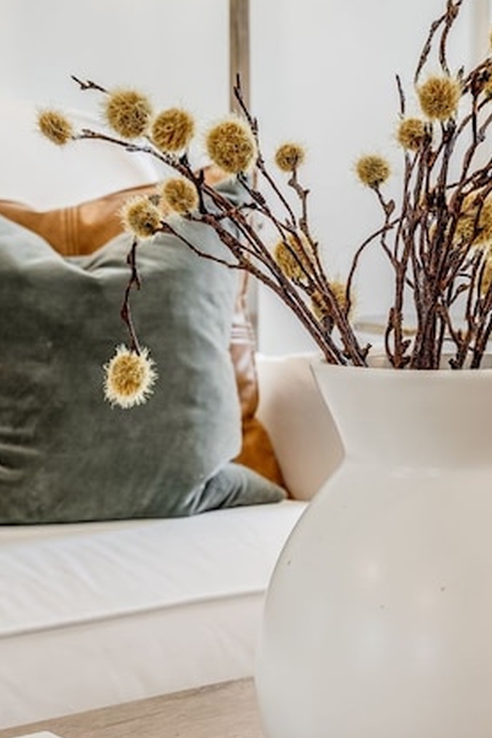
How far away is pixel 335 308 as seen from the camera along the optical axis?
0.86 m

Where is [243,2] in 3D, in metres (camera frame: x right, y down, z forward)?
(-0.01, -0.61, 2.51)

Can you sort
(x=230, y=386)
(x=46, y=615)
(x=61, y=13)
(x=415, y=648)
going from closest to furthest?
(x=415, y=648), (x=46, y=615), (x=230, y=386), (x=61, y=13)

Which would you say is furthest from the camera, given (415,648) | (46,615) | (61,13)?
(61,13)

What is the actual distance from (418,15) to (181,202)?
2341 millimetres

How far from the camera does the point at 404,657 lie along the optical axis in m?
0.79

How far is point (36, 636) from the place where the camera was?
1.51 metres

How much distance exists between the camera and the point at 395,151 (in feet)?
10.1

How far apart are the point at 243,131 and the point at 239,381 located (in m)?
1.33

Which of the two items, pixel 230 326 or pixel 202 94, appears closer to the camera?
pixel 230 326

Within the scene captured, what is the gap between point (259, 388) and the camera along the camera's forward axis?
216 centimetres

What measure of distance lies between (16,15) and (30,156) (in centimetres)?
35

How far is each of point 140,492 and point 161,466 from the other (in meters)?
0.04

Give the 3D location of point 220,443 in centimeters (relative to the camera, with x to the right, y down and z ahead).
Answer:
(-3, 9, 188)

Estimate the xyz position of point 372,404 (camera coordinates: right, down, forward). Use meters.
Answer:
(0.07, 0.02, 0.83)

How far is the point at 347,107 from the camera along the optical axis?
2960 mm

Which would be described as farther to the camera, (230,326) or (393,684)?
(230,326)

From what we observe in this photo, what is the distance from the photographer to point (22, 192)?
7.31 feet

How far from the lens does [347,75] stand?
2.95m

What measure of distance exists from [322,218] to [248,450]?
90 centimetres

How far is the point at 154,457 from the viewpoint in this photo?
182cm

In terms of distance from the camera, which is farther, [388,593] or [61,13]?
[61,13]

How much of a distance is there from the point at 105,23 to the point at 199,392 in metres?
0.98
